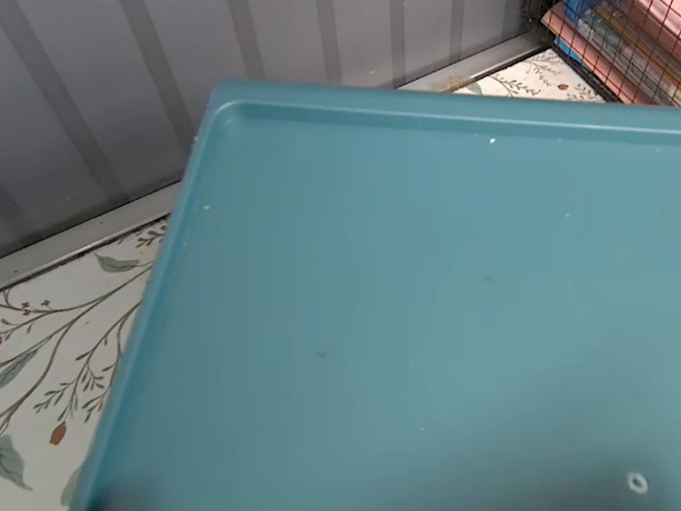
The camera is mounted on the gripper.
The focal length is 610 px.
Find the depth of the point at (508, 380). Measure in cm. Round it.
12 cm
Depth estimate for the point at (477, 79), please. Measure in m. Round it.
0.48 m
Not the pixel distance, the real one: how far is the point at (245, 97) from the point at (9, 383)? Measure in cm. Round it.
30 cm
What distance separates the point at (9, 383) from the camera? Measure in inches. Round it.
16 in
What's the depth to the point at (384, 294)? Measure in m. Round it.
0.13 m
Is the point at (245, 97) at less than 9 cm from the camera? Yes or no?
no
